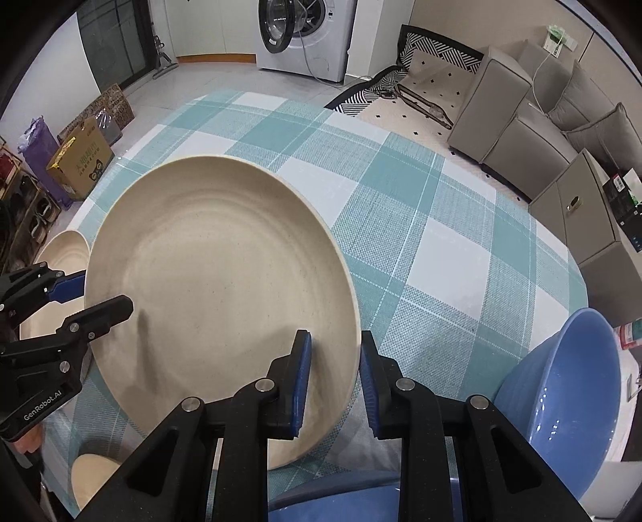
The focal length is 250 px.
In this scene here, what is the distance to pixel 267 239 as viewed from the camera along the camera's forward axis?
0.445 feet

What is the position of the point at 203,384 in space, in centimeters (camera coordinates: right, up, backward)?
(-8.2, -6.7, -13.0)

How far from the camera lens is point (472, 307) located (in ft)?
0.615

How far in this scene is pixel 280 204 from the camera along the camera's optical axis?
0.124 metres

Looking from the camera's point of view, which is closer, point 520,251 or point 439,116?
point 520,251

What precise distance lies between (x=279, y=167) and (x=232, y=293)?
146 millimetres

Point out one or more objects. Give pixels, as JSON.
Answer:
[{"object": "blue plastic bowls", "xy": [562, 402]}]

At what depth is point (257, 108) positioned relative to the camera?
26.1 centimetres

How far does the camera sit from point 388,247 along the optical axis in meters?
0.200

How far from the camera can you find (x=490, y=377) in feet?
0.545

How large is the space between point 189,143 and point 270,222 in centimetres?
21.7

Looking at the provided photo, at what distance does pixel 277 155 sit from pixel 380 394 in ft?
0.781

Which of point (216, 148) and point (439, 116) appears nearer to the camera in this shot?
point (216, 148)

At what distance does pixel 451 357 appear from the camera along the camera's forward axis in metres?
0.171

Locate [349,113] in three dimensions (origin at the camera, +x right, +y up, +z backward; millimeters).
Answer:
(80, 760, -951)

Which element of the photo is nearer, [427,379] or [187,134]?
[427,379]

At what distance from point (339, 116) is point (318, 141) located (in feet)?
0.202

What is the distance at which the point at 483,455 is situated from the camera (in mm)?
42
